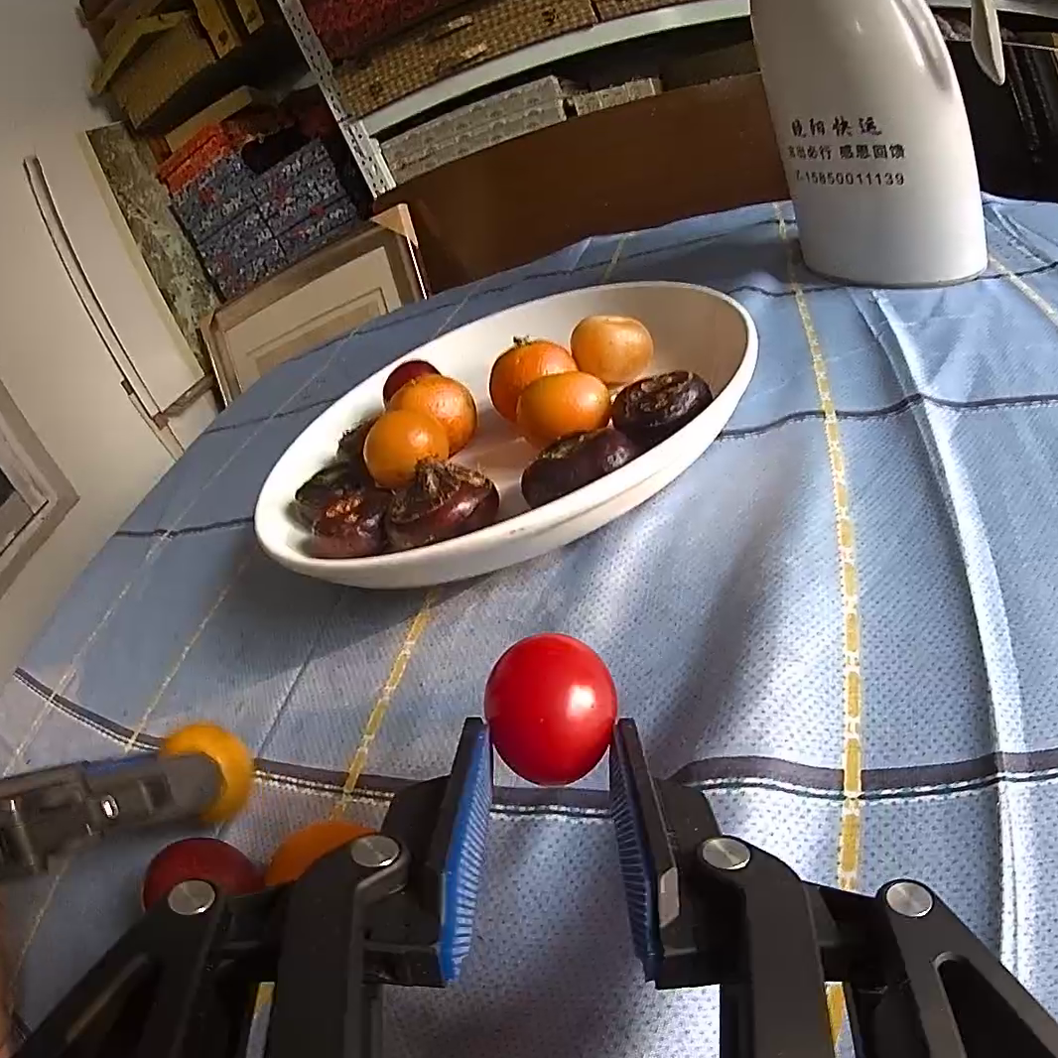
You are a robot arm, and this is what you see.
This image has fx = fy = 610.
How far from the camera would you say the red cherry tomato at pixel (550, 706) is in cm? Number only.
11.5
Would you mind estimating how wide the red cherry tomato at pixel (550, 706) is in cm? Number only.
2.6
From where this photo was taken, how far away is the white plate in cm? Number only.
28.5
